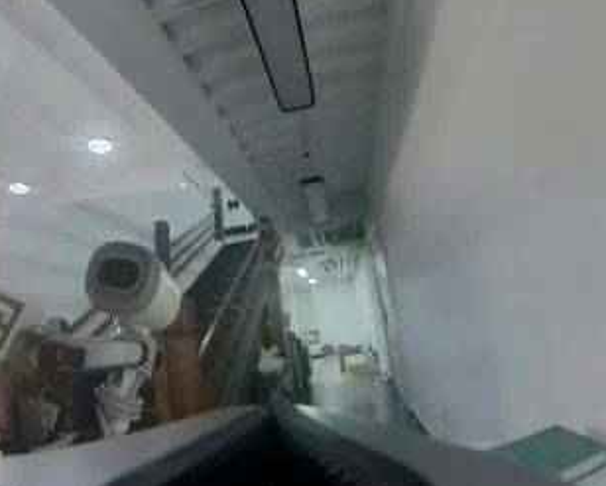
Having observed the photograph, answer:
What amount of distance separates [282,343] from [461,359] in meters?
1.948

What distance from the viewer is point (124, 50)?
44.60 inches

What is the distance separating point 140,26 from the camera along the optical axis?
1.101 m

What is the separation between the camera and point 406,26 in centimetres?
123.0

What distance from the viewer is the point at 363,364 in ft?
16.658

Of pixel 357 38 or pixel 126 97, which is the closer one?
pixel 357 38

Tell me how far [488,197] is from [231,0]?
145.8 centimetres

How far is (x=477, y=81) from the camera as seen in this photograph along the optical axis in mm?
841

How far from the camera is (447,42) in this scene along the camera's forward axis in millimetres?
930

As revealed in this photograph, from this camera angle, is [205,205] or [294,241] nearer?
[294,241]

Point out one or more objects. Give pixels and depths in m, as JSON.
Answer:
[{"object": "hair dryer", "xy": [128, 284], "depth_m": 0.228}]

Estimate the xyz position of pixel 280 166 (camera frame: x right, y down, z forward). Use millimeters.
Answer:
(-221, -778, 2950)

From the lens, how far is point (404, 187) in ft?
6.800

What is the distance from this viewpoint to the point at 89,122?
440.1 cm

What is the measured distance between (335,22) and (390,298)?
109.90 inches

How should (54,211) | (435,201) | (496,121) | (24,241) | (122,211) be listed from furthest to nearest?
(122,211) > (54,211) > (24,241) > (435,201) > (496,121)

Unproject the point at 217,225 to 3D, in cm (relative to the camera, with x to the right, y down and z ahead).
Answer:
(-179.8, -38.5, 607.6)

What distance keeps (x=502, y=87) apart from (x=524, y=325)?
2.331 feet
